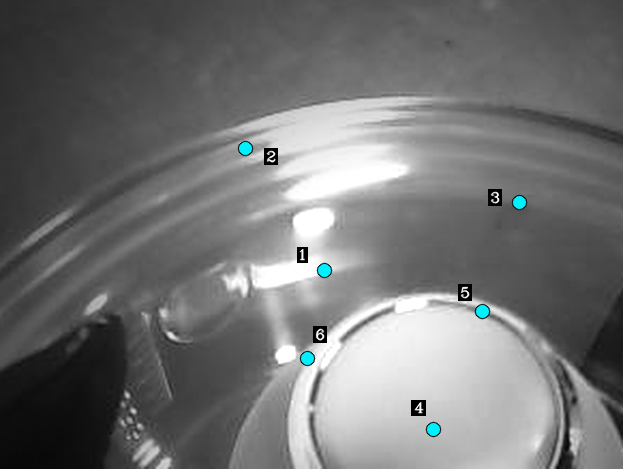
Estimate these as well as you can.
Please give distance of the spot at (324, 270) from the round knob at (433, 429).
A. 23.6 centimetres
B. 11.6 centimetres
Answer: B
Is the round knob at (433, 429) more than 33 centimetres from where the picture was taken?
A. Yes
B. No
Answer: B
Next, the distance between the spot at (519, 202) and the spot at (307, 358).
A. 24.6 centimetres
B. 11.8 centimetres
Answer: B
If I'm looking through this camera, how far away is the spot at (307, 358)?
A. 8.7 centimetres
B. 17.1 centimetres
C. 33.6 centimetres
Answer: B
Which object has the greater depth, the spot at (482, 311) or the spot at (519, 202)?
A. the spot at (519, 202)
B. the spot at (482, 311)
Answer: A
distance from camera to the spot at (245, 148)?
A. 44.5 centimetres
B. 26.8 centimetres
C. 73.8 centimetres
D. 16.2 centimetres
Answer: B
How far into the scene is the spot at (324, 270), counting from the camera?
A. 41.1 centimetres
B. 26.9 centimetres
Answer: B
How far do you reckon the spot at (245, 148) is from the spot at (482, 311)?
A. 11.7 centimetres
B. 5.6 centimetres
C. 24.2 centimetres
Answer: A
